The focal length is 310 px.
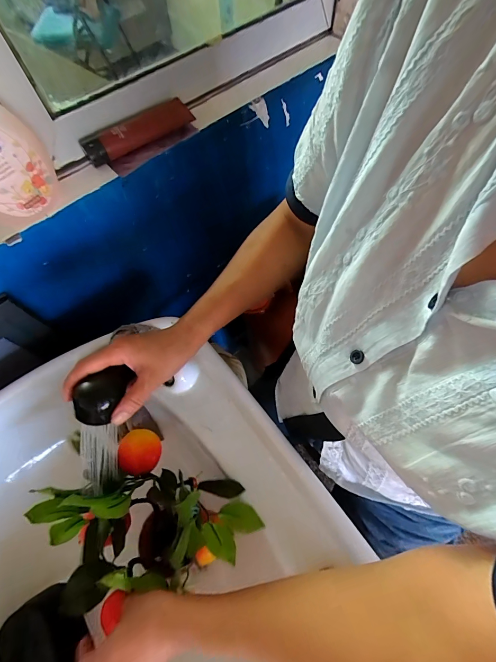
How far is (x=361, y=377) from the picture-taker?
0.776 feet

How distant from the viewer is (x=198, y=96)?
1.633ft

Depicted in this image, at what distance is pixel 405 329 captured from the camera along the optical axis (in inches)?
8.39

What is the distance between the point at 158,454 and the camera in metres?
0.441

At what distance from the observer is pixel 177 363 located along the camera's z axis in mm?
337

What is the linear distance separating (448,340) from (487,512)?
98 millimetres

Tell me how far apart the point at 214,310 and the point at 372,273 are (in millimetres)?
188

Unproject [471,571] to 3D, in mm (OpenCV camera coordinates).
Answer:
(135, 145, 187)

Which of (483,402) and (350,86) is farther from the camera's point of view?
(350,86)

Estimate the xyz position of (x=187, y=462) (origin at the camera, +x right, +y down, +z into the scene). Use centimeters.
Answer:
(-10.6, 22.9, 53.8)

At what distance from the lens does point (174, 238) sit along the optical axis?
0.598 m

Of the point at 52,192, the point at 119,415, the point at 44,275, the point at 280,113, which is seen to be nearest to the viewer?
the point at 119,415

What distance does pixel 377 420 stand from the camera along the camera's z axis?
0.222m

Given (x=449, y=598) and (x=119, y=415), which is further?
(x=119, y=415)

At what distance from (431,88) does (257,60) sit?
0.487m

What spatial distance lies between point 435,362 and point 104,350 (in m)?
0.289

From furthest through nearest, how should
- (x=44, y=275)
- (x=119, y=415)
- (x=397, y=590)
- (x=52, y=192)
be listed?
1. (x=44, y=275)
2. (x=52, y=192)
3. (x=119, y=415)
4. (x=397, y=590)

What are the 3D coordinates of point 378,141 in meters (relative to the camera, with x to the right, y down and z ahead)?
(0.084, -0.122, 0.198)

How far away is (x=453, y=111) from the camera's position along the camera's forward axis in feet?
0.539

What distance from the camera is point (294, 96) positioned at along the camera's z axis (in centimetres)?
54.9

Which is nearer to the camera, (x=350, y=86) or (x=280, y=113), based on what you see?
(x=350, y=86)

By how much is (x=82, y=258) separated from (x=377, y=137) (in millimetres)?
451

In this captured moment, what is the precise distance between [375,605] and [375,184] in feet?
0.957
